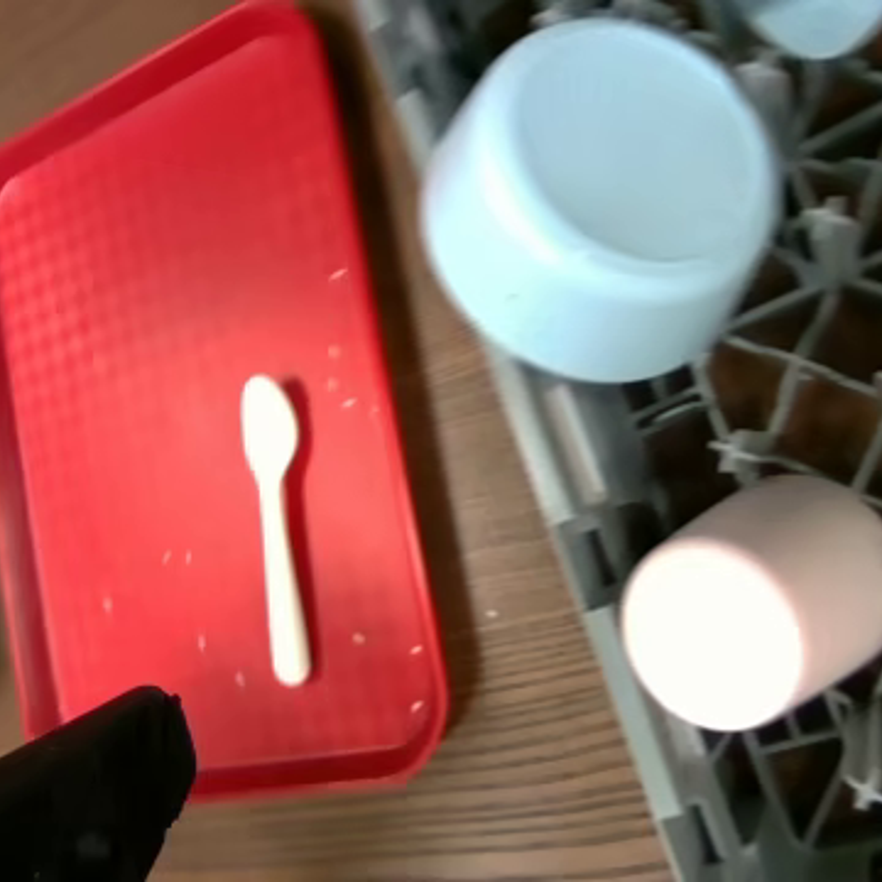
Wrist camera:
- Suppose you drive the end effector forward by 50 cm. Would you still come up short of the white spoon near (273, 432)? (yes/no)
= no
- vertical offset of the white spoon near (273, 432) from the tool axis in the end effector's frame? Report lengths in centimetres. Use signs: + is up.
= -9.5
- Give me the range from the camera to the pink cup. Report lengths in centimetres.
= 21.6
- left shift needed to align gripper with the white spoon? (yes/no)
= yes
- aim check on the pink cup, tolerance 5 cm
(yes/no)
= no
